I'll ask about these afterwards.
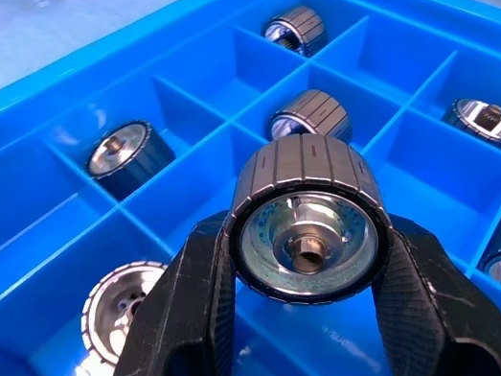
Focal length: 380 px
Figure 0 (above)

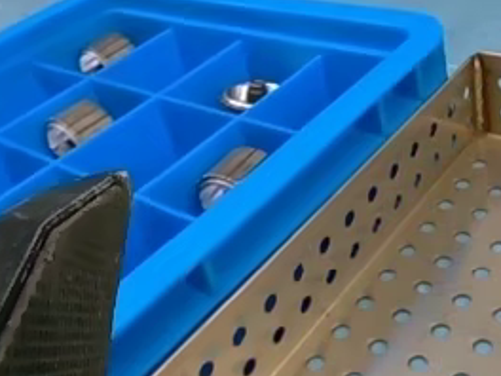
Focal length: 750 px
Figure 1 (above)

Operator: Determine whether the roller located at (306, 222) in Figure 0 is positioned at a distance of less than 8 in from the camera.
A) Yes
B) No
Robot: A) Yes
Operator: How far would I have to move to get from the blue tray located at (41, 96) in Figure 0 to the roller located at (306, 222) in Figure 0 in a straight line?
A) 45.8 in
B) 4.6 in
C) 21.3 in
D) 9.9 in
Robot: B) 4.6 in
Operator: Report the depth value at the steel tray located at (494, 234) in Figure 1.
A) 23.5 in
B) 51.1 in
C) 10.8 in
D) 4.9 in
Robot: C) 10.8 in
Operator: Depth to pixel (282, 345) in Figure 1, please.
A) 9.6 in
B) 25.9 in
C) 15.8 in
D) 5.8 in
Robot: A) 9.6 in
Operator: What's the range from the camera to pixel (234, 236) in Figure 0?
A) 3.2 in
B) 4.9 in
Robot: A) 3.2 in
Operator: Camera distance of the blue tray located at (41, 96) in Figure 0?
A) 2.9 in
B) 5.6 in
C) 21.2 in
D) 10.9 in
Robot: B) 5.6 in
